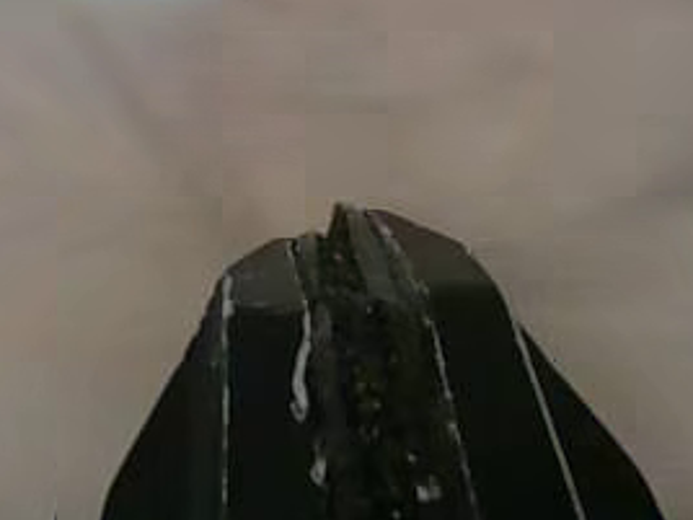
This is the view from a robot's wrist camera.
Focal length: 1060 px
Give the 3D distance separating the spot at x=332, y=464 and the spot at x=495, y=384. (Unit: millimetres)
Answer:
13
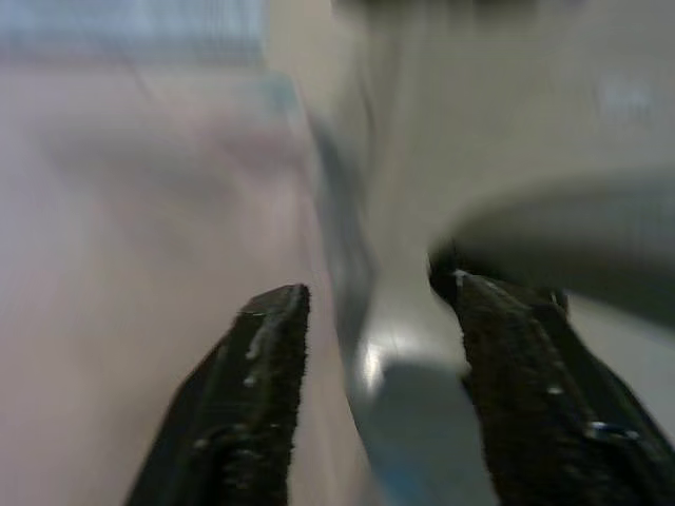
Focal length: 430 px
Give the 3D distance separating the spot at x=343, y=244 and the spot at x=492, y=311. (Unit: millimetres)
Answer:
220
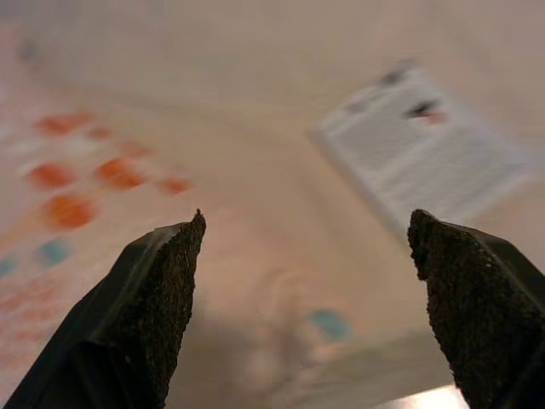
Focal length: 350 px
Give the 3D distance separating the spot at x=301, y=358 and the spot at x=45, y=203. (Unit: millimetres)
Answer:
227
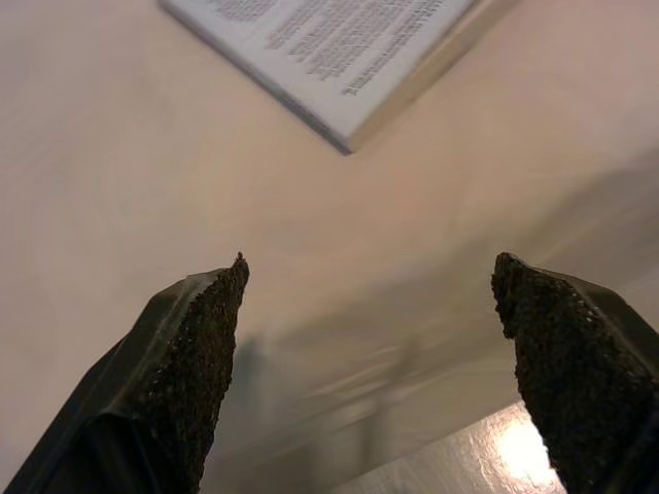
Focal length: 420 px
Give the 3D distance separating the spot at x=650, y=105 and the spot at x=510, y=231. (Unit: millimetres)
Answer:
76
